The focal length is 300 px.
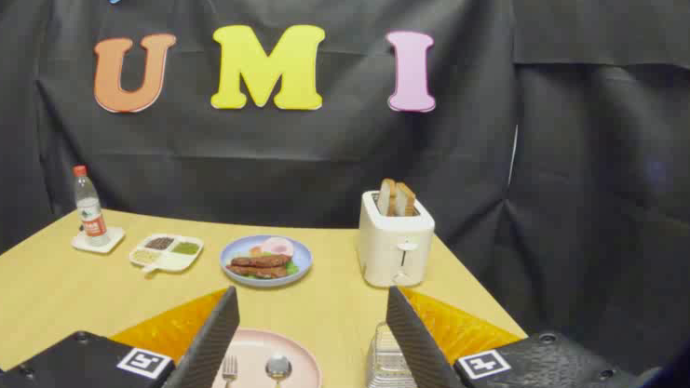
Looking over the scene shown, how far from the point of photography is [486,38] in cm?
84.1

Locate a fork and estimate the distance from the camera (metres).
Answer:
[228,376], 0.309 metres

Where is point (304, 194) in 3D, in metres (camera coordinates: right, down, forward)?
(-0.122, 0.004, 0.919)

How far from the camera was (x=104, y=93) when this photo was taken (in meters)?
0.689

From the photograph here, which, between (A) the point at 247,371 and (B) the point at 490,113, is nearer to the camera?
(A) the point at 247,371

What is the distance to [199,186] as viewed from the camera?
2.804 feet

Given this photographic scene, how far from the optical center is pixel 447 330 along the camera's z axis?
10.5 centimetres

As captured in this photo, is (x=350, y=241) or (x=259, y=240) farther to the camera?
(x=350, y=241)

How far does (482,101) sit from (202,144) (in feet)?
3.054

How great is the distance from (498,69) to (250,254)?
102.2 centimetres

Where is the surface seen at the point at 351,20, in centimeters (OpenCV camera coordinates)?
(3.0, -61.8, 79.3)

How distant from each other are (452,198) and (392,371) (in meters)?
0.798

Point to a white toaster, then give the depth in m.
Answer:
(394, 247), 0.549 m

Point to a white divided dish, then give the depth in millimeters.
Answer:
(166, 251), 574 millimeters

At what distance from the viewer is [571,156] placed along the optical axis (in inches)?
28.69

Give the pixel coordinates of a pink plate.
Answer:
[296,387]

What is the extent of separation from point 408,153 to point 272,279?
2.054 feet

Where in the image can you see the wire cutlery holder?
[385,363]

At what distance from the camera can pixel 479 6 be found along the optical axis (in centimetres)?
80.4

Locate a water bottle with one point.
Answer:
[89,208]

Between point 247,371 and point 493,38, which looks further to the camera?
point 493,38

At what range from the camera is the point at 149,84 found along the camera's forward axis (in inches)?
28.71

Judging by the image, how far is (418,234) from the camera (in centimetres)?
54.2
